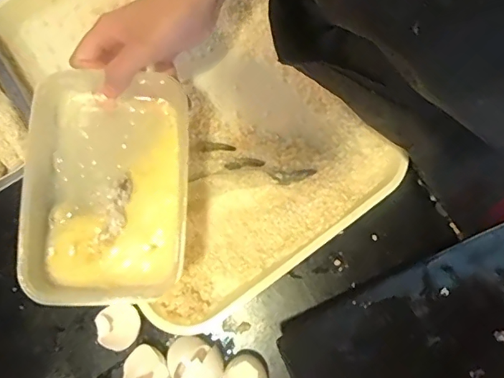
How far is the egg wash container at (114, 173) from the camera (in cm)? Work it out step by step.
Edges: (99, 71), (99, 305)
True span: about 18.7 cm
Apparent span = 305 - 71 = 234 px
Focal length: about 470 px
Distance = focal length * true span / apparent span = 470 * 18.7 / 234 = 37.6 cm
